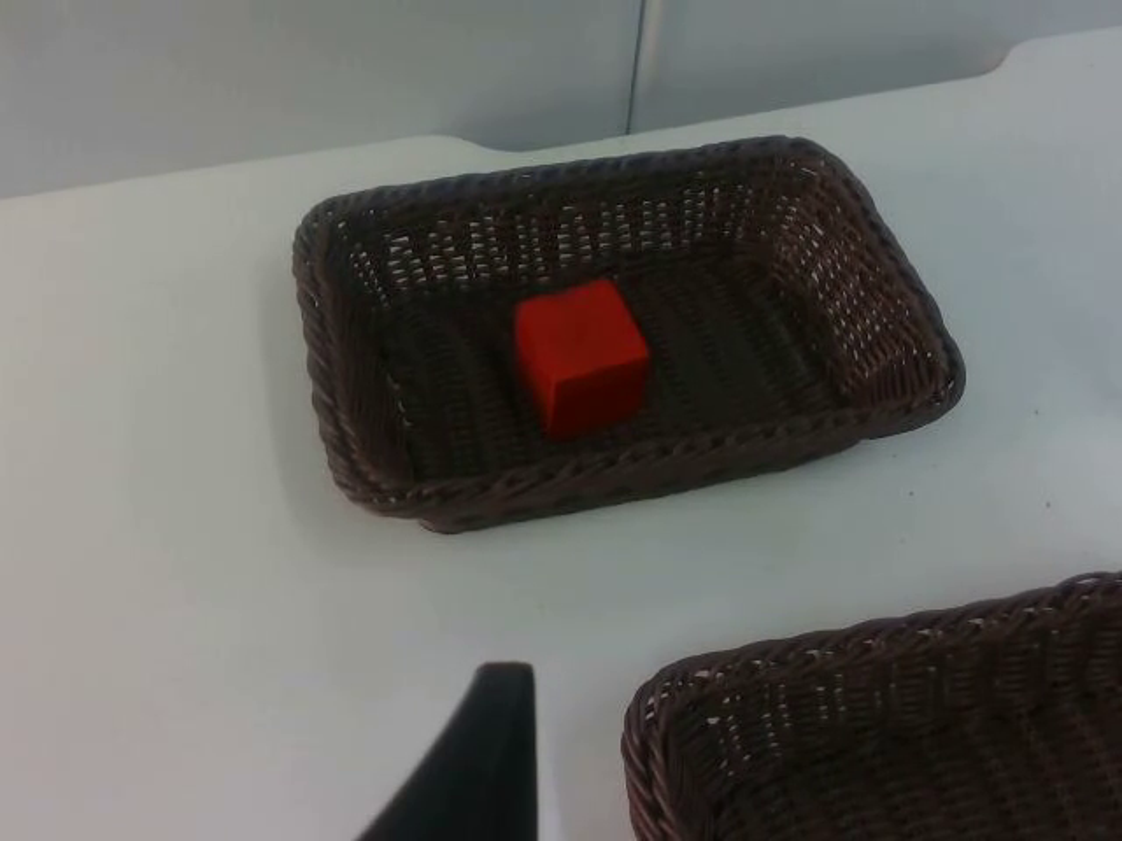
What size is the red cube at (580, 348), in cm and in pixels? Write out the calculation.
True size ≈ 6.7 cm
Opposite edges: (562, 294), (606, 425)
Size in the image = √((606 - 562)² + (425 - 294)²) = 138 px
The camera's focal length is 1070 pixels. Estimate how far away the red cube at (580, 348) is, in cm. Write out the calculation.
Depth = focal length · true size / size in the image = 1070 · 6.7 / 138 = 51.9 cm
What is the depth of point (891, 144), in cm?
69.4
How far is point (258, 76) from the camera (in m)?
0.608
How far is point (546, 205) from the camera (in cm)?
56.0
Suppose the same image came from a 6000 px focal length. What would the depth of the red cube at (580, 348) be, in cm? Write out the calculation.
Depth = focal length · true size / size in the image = 6000 · 6.7 / 138 = 291.3 cm
